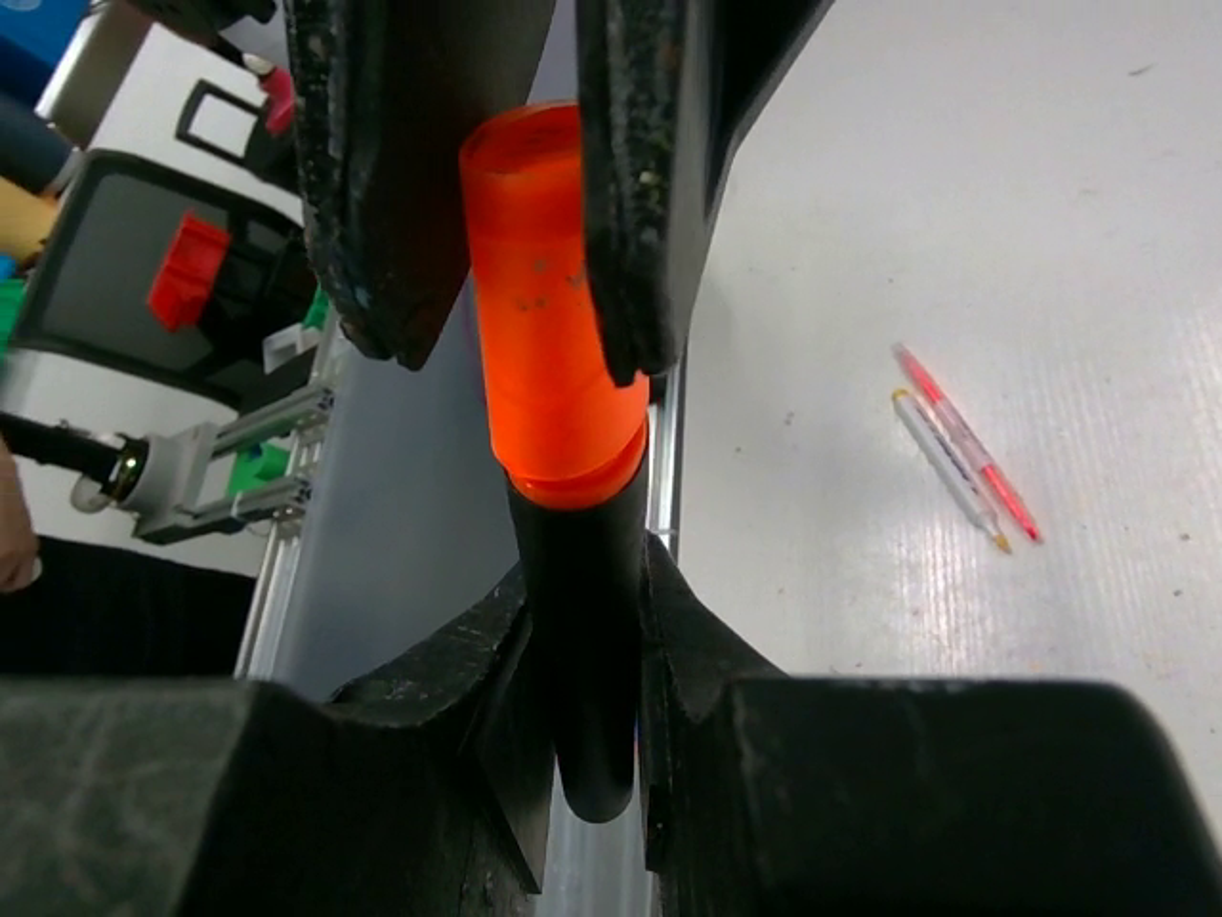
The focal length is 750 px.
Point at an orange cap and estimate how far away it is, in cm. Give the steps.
Pixel: (569, 434)
Endpoints: (533, 106), (580, 506)
Size in pixels = √((580 - 533)² + (506 - 106)²) = 403 px
Physical size ≈ 4.1 cm
Depth = focal length × physical size / size in pixels = 750 × 4.1 / 403 = 7.6 cm
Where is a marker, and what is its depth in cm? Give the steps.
Pixel: (940, 453)
Endpoints: (897, 390), (1007, 552)
Size in pixels = √((1007 - 897)² + (552 - 390)²) = 196 px
Physical size ≈ 11.2 cm
Depth = focal length × physical size / size in pixels = 750 × 11.2 / 196 = 42.9 cm
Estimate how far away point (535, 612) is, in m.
0.097
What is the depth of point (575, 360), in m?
0.070
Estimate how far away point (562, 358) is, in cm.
7.0
